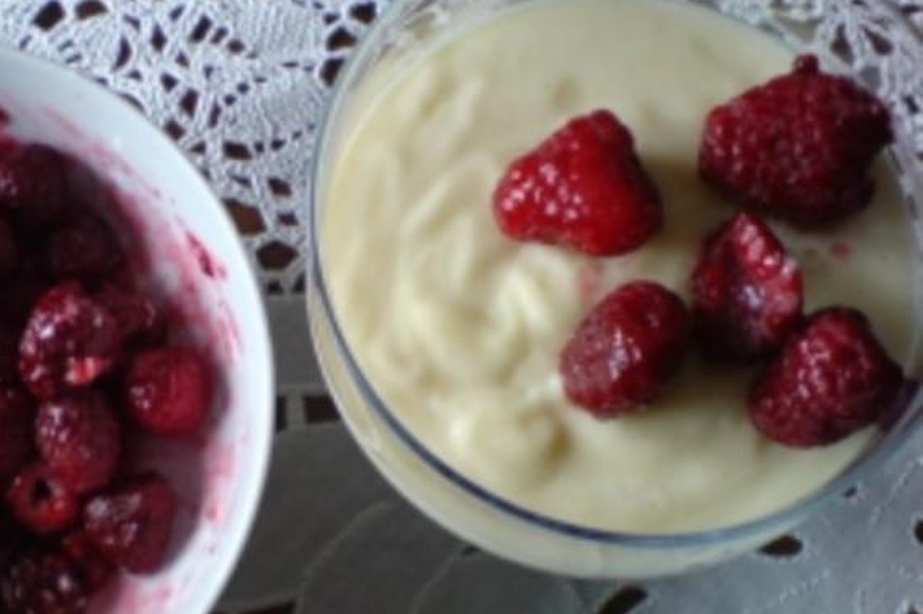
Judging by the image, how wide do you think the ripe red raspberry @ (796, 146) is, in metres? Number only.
0.020
